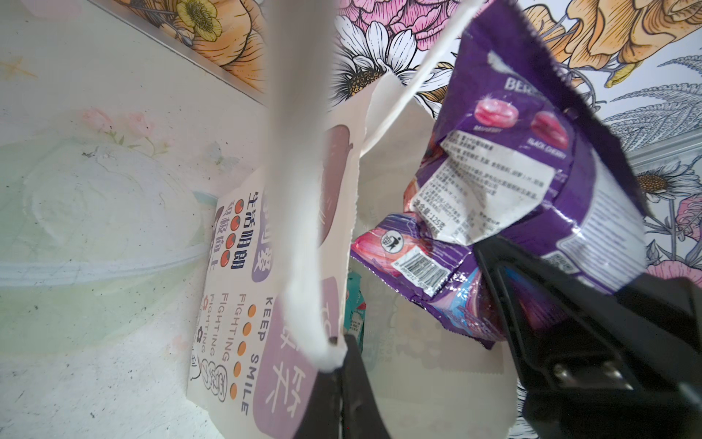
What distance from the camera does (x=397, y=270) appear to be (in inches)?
5.41

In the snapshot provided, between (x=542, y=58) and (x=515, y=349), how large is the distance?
0.135 m

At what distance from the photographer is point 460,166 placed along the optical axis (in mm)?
120

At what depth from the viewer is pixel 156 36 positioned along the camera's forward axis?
349mm

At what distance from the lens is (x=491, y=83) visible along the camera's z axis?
10.8 centimetres

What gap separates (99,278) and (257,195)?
178mm

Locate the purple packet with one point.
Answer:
[532, 171]

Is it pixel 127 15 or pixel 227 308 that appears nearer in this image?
pixel 227 308

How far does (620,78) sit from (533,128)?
0.535 metres

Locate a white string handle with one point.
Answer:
[299, 190]

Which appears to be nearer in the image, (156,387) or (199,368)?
(199,368)

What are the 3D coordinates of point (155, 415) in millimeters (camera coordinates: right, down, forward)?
(-176, 181, 233)

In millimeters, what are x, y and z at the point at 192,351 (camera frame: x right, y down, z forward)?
(-152, 133, 250)

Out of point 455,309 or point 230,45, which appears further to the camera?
point 230,45

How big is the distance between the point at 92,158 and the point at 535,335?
0.404 m

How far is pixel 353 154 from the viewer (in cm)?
11.0

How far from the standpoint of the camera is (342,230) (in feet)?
0.323

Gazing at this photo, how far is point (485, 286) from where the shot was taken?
144 mm

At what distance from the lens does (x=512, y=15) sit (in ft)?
0.326
